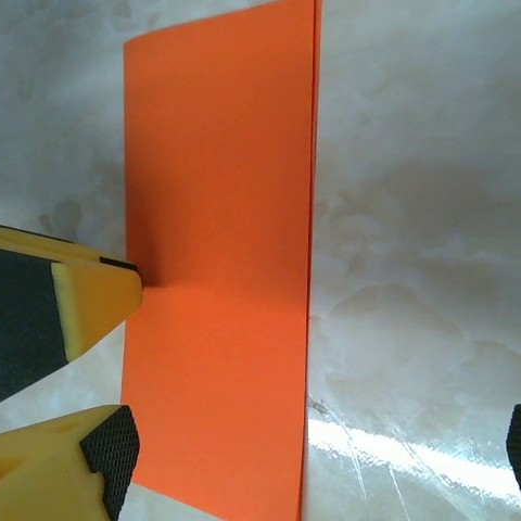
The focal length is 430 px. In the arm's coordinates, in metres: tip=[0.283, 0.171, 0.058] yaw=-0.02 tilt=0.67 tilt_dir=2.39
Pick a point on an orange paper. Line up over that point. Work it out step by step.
Orange paper: pixel (220, 89)
Where the gripper would land: (401, 372)
Gap right in the picture: about -0.072 m
Gap up in the picture: about 0.103 m
Picture right, in the arm's axes = (cos(yaw), sin(yaw)) = (cos(-0.02), sin(-0.02)) = (1.000, -0.020)
Picture up, in the arm's axes = (-sin(yaw), cos(yaw)) = (0.020, 1.000)
Move = gap right * picture right + gap up * picture up = -0.072 * (1.000, -0.020) + 0.103 * (0.020, 1.000) = (-0.070, 0.104) m
New position = tip + move = (0.283, 0.171) + (-0.070, 0.104) = (0.213, 0.275) m
Distance to move = sqrt((-0.070)^2 + 0.104^2) = 0.125 m
Lined up before moving (within 0.02 m)? 0.125 >= 0.02, so no
